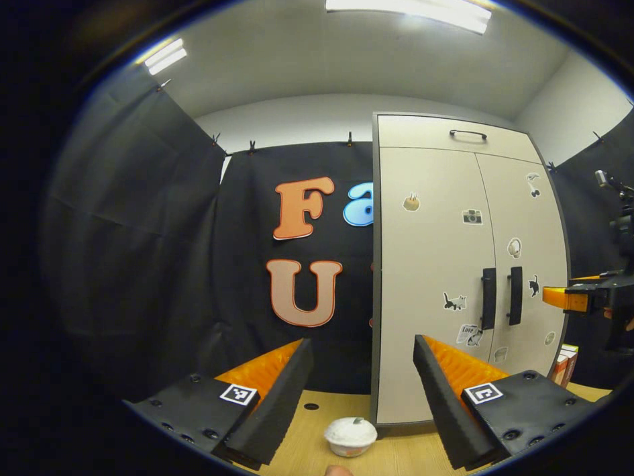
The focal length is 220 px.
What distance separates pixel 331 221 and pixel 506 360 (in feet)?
2.78

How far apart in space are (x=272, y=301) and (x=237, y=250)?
30.0cm

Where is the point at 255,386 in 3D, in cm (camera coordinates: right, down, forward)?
(-3.6, 8.2, 8.0)

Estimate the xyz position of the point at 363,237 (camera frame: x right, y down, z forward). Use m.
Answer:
(0.191, -0.003, 0.872)

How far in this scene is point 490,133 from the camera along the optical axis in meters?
0.41

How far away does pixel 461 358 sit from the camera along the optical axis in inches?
3.33

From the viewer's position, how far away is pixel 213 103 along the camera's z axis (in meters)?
1.94

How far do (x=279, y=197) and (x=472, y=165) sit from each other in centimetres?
80.8

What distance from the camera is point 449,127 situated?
45.9 cm

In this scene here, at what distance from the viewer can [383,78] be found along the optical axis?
1520 millimetres

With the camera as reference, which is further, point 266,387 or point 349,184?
point 349,184

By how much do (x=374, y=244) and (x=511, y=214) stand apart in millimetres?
344

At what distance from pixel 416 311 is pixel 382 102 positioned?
2.23 metres

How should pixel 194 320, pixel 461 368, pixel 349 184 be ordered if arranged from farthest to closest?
pixel 349 184 > pixel 194 320 > pixel 461 368

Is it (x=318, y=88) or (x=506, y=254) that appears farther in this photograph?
(x=318, y=88)

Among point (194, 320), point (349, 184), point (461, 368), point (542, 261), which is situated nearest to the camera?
point (461, 368)

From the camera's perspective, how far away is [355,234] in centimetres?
88.1

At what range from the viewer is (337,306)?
836 mm

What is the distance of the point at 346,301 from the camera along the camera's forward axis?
832 millimetres

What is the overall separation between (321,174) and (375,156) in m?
0.53

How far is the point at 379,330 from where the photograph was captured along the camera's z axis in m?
0.39

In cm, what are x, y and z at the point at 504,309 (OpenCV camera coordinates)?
(39.5, 17.9, 30.5)

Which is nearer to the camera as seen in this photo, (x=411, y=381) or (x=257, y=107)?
(x=411, y=381)
